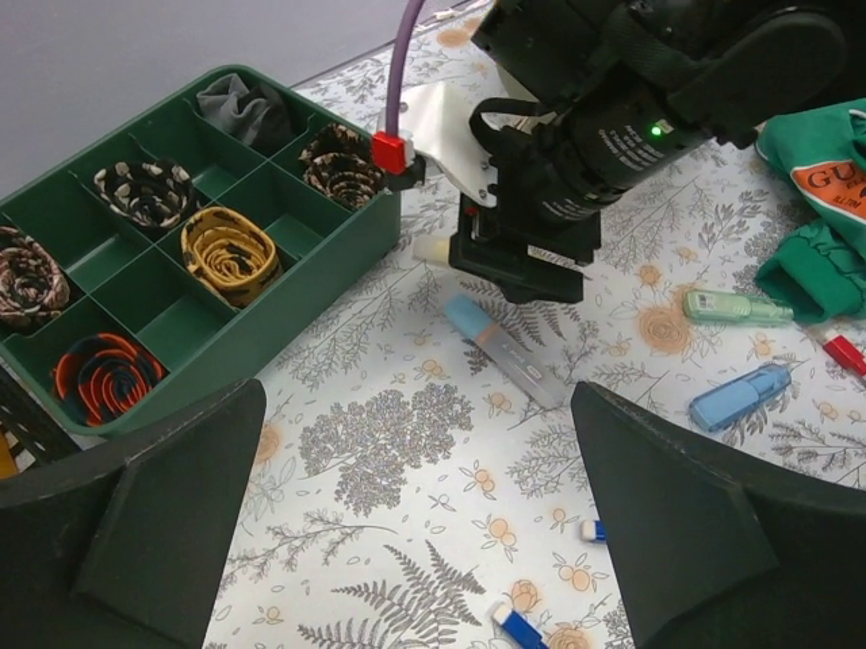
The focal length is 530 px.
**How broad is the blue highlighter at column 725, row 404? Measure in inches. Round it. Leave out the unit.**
1

